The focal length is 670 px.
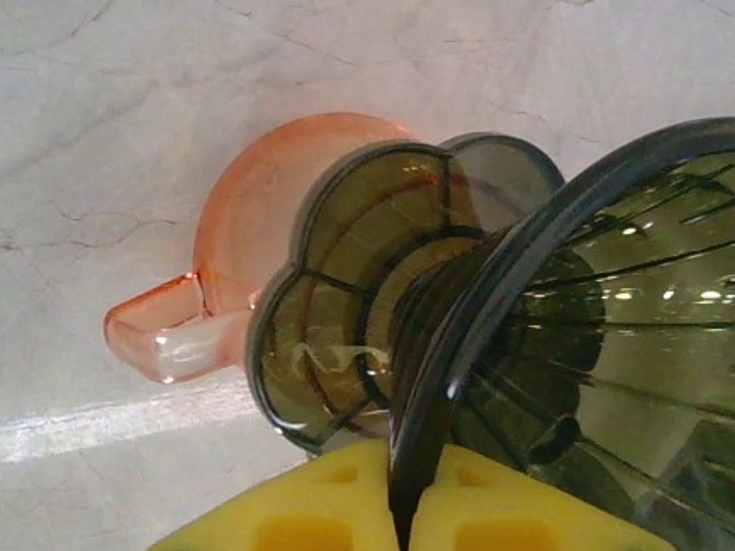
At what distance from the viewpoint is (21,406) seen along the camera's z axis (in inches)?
8.92

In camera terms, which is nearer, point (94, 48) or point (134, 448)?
point (94, 48)

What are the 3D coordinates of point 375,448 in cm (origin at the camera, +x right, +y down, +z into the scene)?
(0.1, 2.3, 8.9)

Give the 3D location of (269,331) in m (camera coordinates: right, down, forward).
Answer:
(-0.022, 0.012, 0.150)

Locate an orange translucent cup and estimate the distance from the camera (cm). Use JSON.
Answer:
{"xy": [272, 228], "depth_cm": 23.9}

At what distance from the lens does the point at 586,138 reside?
29.2cm

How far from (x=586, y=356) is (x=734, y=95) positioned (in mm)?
246

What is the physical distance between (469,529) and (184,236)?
0.184 metres

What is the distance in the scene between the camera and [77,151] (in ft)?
0.706

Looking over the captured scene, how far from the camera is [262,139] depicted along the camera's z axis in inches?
8.97

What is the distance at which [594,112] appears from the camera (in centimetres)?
29.1

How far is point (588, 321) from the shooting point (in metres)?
0.149

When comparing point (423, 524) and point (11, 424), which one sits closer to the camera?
point (423, 524)

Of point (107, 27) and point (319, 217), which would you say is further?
point (107, 27)

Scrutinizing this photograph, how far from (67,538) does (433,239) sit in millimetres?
176

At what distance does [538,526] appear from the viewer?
7.0cm

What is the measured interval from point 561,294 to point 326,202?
57 mm

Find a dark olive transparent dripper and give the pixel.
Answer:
(681, 331)

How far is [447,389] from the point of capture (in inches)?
3.03
